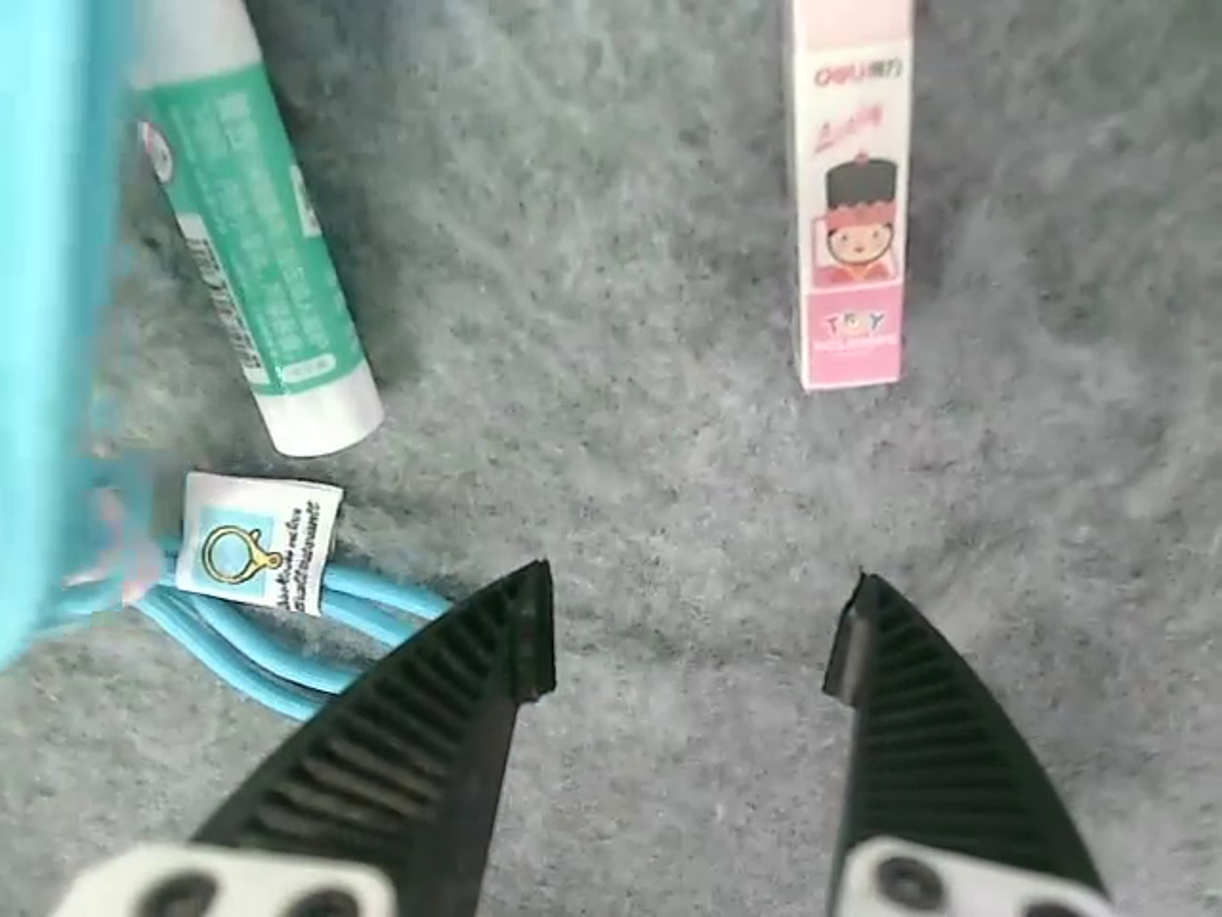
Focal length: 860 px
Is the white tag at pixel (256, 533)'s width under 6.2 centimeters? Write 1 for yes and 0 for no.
1
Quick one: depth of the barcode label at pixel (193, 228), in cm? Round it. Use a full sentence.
Measured from the camera, the barcode label at pixel (193, 228) is 13 centimeters away.
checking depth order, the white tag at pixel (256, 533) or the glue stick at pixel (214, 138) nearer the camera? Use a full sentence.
Between the white tag at pixel (256, 533) and the glue stick at pixel (214, 138), the one closer to the camera is the glue stick.
